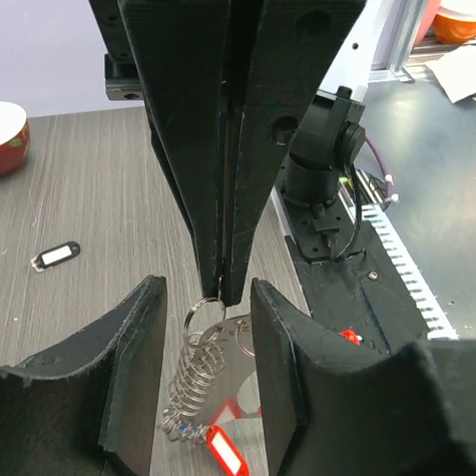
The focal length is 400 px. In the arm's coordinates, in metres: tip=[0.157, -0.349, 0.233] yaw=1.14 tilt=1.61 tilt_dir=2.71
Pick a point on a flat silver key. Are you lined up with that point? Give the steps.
Flat silver key: pixel (241, 341)
Spot straight below the gripper: (207, 285)
Gap right in the picture: about 0.012 m
Gap up in the picture: about -0.001 m
Picture right, in the arm's axes = (cos(yaw), sin(yaw)) = (cos(1.14), sin(1.14)) = (0.418, 0.909)
Picture up, in the arm's axes = (-sin(yaw), cos(yaw)) = (-0.909, 0.418)
Move = gap right * picture right + gap up * picture up = 0.012 * (0.418, 0.909) + (-0.001) * (-0.909, 0.418) = (0.006, 0.010) m
New position = tip + move = (0.157, -0.349) + (0.006, 0.010) = (0.163, -0.339) m
Length of the move = sqrt(0.006^2 + 0.010^2) = 0.012 m
Lined up (within 0.02 m)? 0.012 < 0.02, so yes
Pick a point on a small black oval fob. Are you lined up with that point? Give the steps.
Small black oval fob: pixel (55, 257)
Spot straight below the gripper: (207, 285)
Gap right in the picture: about -0.183 m
Gap up in the picture: about 0.191 m
Picture right, in the arm's axes = (cos(yaw), sin(yaw)) = (cos(1.14), sin(1.14)) = (0.418, 0.909)
Picture up, in the arm's axes = (-sin(yaw), cos(yaw)) = (-0.909, 0.418)
Move = gap right * picture right + gap up * picture up = -0.183 * (0.418, 0.909) + 0.191 * (-0.909, 0.418) = (-0.250, -0.087) m
New position = tip + move = (0.157, -0.349) + (-0.250, -0.087) = (-0.093, -0.436) m
Length of the move = sqrt((-0.250)^2 + (-0.087)^2) = 0.265 m
Lined up (within 0.02 m)? 0.265 >= 0.02, so no
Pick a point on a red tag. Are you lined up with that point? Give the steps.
Red tag: pixel (223, 451)
Spot straight below the gripper: (207, 285)
Gap right in the picture: about -0.002 m
Gap up in the picture: about -0.012 m
Picture right, in the arm's axes = (cos(yaw), sin(yaw)) = (cos(1.14), sin(1.14)) = (0.418, 0.909)
Picture up, in the arm's axes = (-sin(yaw), cos(yaw)) = (-0.909, 0.418)
Move = gap right * picture right + gap up * picture up = -0.002 * (0.418, 0.909) + (-0.012) * (-0.909, 0.418) = (0.010, -0.007) m
New position = tip + move = (0.157, -0.349) + (0.010, -0.007) = (0.167, -0.356) m
Length of the move = sqrt(0.010^2 + (-0.007)^2) = 0.012 m
Lined up (within 0.02 m)? 0.012 < 0.02, so yes
